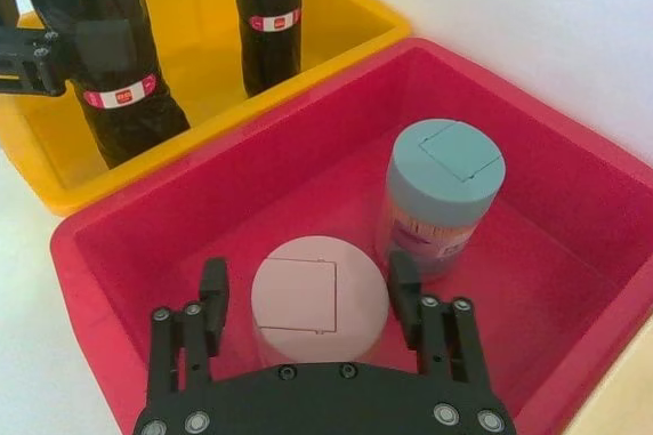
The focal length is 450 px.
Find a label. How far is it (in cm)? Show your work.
Pixel: (125, 96)
Endpoints: (88, 103), (156, 85)
Apparent size = √((156 - 88)² + (103 - 85)²) = 70 px
True size ≈ 3.3 cm
Depth = focal length · true size / apparent size = 450 · 3.3 / 70 = 21.2 cm
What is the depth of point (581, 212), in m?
0.233
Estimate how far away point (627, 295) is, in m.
0.168
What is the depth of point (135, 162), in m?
0.211
